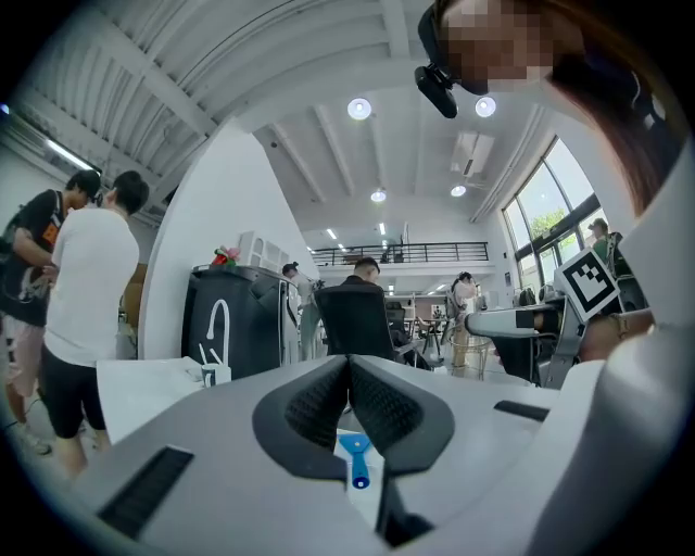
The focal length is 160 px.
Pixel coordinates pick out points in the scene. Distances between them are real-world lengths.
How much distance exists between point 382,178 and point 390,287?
467.8 cm

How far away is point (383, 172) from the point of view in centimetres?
593.0

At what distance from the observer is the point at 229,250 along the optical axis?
86.7cm

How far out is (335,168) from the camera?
233.10 inches

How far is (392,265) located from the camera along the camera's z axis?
266.19 inches

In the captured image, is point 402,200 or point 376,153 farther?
point 402,200

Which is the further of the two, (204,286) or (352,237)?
(352,237)

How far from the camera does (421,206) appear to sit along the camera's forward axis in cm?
668.4

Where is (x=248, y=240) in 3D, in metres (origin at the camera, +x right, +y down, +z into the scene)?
(-1.479, -0.540, 2.243)

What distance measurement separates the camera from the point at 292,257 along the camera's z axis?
3625 millimetres

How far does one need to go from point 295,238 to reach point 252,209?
1.474 metres

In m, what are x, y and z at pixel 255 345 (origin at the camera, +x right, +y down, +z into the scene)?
(-0.527, 0.405, 0.847)

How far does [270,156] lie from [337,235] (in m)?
4.228

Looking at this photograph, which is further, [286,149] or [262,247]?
[286,149]

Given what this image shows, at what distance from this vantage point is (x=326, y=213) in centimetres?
735.5

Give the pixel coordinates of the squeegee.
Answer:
(355, 462)

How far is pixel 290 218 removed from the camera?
3.627 meters

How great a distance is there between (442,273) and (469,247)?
1883 mm
